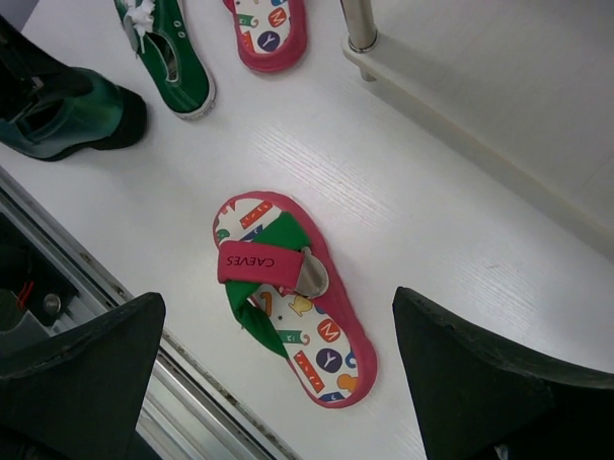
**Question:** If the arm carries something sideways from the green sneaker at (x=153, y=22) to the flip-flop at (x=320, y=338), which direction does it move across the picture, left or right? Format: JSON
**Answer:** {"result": "right"}

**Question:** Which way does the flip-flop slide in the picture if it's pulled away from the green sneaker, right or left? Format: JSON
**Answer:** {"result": "right"}

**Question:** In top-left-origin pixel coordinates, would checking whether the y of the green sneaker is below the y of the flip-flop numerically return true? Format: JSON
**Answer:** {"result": "yes"}

